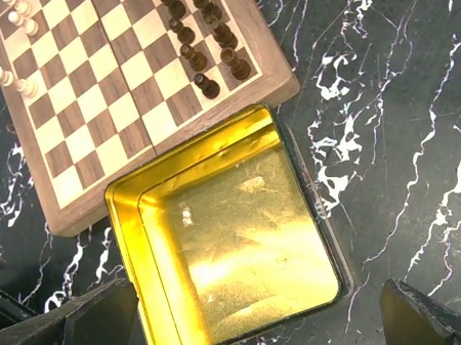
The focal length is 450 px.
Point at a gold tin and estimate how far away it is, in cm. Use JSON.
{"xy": [227, 257], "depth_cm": 40.6}
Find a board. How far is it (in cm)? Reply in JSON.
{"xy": [119, 106], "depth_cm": 43.1}
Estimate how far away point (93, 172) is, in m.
0.435
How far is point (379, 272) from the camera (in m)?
0.362
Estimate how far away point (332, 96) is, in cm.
38.8
